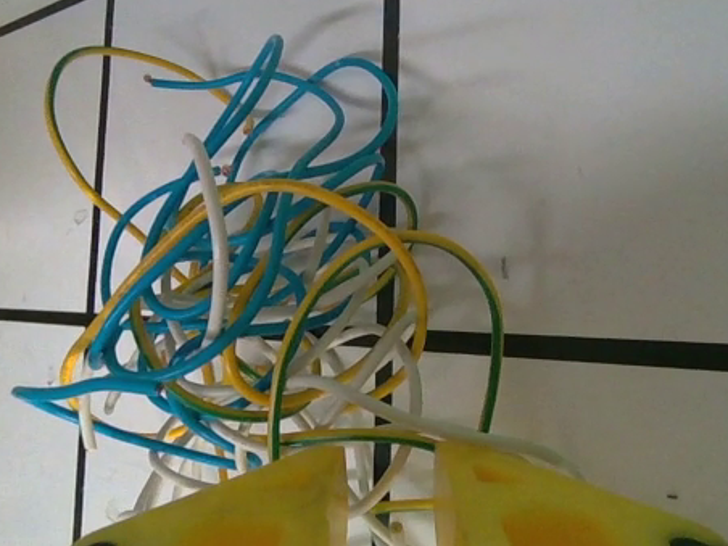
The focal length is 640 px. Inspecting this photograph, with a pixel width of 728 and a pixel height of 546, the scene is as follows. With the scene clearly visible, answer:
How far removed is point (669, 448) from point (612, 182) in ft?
0.14

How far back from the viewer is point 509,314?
11.0 cm

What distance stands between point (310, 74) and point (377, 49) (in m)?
0.02

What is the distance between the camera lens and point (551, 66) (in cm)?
10.8

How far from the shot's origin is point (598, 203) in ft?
0.34

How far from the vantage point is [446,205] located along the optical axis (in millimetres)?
118

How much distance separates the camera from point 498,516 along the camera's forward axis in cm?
7.1

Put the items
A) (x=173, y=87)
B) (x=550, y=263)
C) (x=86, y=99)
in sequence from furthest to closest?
1. (x=86, y=99)
2. (x=173, y=87)
3. (x=550, y=263)

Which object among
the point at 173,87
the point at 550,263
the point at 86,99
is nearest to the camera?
the point at 550,263

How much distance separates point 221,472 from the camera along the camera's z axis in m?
0.14

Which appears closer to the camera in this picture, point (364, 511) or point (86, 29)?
point (364, 511)

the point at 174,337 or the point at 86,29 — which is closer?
the point at 174,337

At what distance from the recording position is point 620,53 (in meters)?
0.10

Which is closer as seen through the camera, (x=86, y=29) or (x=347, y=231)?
(x=347, y=231)

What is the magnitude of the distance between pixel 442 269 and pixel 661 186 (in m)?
0.04

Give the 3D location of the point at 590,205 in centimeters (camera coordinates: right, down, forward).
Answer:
(3.7, -1.1, 10.3)

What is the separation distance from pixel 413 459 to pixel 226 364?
40 mm

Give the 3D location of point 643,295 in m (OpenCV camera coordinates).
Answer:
(0.043, 0.003, 0.098)

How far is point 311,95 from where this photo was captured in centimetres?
13.9

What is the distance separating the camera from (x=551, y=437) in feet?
0.34

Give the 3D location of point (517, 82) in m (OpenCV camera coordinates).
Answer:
(0.027, -0.034, 0.111)

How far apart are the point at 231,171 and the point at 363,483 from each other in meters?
0.07
